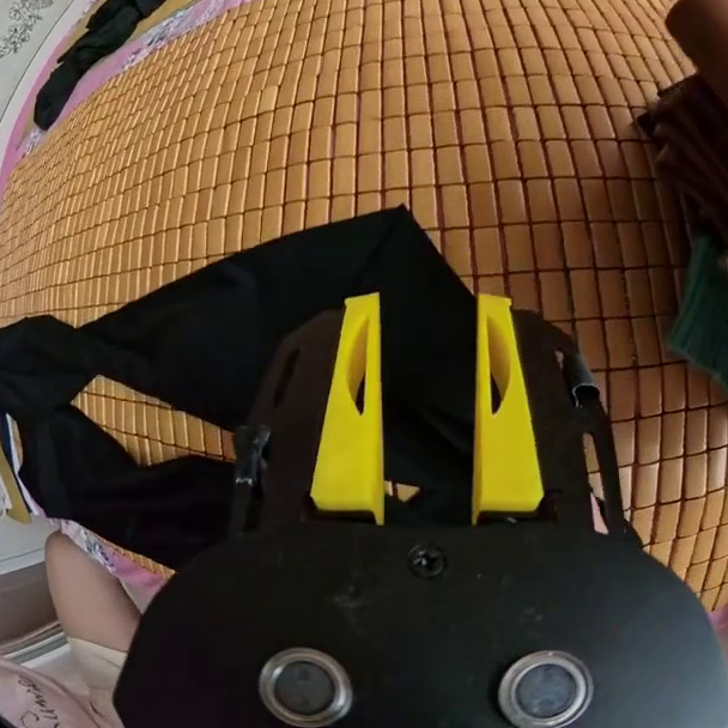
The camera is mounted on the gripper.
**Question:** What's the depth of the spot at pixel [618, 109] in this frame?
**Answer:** roughly 6.6 inches

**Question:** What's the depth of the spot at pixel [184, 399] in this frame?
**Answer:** roughly 12.1 inches

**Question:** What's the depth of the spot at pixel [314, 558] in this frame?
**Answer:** roughly 2.1 inches

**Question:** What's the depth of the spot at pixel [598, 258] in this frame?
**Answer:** roughly 7.4 inches

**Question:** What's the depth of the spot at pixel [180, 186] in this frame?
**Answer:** roughly 12.2 inches

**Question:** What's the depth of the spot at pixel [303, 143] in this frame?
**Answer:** roughly 10.2 inches

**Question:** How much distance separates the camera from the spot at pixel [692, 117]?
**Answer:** roughly 3.1 inches

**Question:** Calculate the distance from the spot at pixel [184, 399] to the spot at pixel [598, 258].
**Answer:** roughly 14.8 inches

